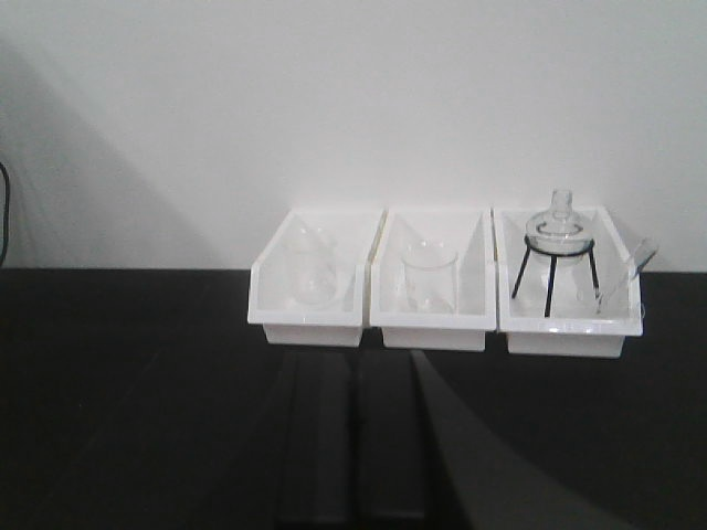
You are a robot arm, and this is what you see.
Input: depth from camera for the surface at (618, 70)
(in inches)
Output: About 27.7 inches.
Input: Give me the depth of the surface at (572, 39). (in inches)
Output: About 27.4 inches.
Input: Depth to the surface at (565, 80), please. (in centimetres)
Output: About 72.0 centimetres.
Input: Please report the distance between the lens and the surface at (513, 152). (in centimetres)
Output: About 77.8 centimetres.
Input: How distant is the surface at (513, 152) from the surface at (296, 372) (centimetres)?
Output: About 72.9 centimetres.
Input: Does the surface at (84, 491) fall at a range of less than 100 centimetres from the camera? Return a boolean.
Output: True
